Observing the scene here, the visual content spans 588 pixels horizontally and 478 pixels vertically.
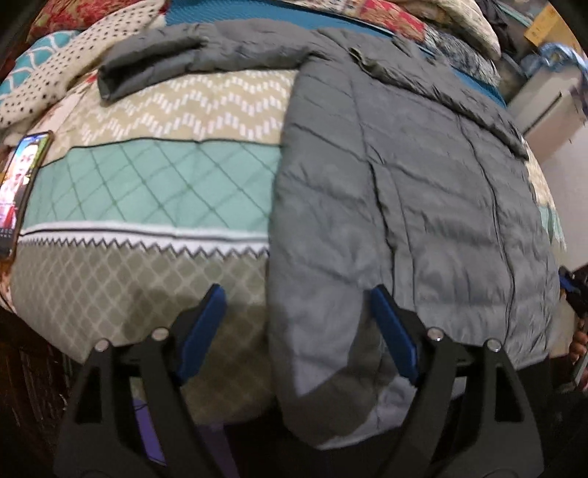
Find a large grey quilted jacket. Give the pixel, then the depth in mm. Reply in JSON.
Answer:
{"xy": [415, 206], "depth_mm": 155}

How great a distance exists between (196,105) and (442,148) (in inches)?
10.34

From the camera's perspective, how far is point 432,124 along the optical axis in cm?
22.1

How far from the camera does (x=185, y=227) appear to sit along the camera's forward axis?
5.24 inches

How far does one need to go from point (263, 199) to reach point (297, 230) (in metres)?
0.042

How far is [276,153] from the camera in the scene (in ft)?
0.561

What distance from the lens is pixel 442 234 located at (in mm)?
149

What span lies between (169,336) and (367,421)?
109 millimetres

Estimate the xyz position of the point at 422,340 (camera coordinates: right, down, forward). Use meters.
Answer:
(0.048, 0.039, 0.071)

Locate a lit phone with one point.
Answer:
(22,184)

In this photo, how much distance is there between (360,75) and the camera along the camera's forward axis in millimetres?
232

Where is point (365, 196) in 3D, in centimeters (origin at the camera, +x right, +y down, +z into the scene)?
(4.8, -2.9, 14.9)

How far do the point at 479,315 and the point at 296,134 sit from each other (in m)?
0.209

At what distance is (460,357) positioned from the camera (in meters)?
0.060

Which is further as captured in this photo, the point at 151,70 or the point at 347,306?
the point at 151,70

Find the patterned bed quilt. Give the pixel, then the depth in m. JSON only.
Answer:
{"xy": [154, 173], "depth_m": 0.142}

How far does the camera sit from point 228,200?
147 mm

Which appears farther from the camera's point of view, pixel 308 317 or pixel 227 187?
pixel 227 187

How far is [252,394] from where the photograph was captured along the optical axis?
0.104 metres

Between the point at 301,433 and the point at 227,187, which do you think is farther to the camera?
the point at 227,187
